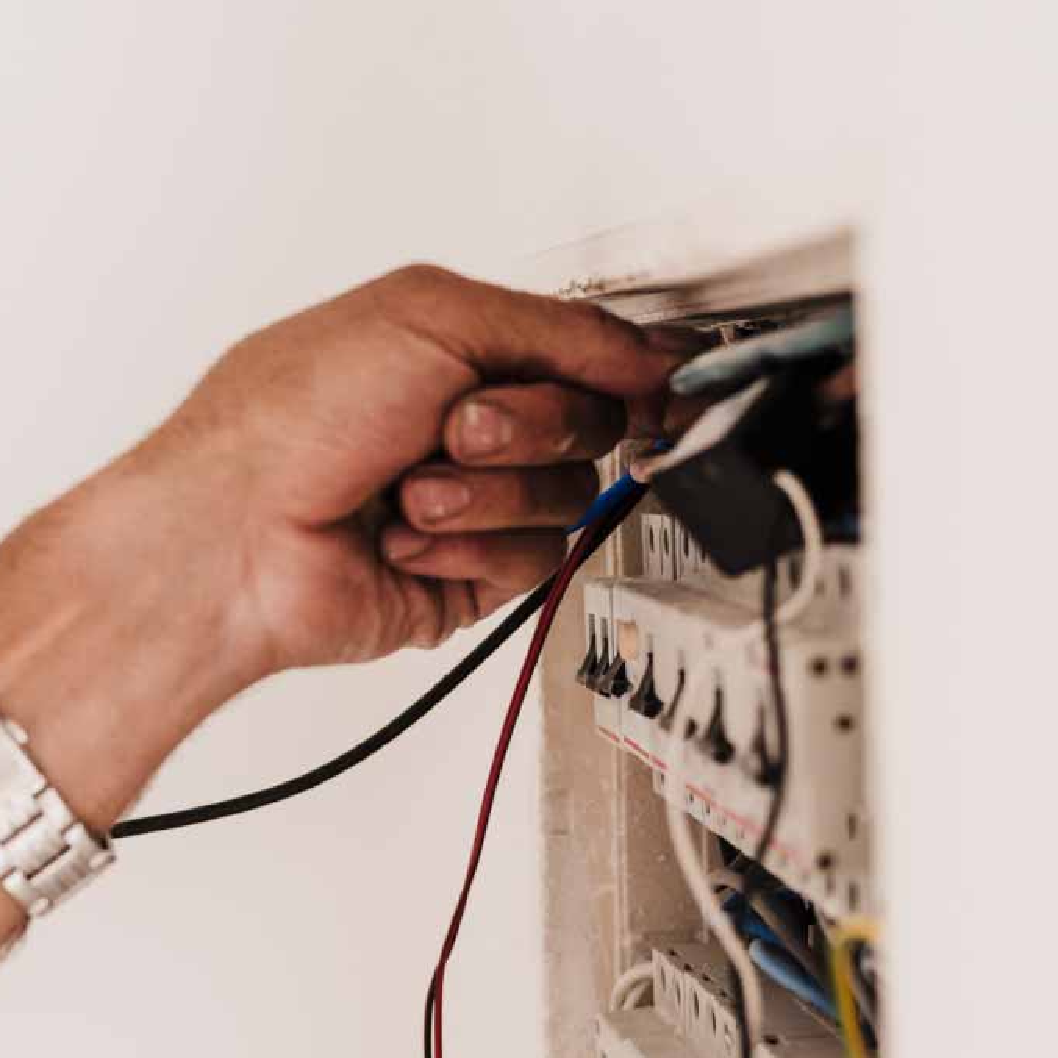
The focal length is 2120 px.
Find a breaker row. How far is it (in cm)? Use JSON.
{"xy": [722, 708], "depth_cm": 42.7}
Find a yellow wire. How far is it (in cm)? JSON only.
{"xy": [850, 1024], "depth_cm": 41.4}
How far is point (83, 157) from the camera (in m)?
0.721
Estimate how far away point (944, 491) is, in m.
0.345
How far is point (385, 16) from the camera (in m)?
0.722
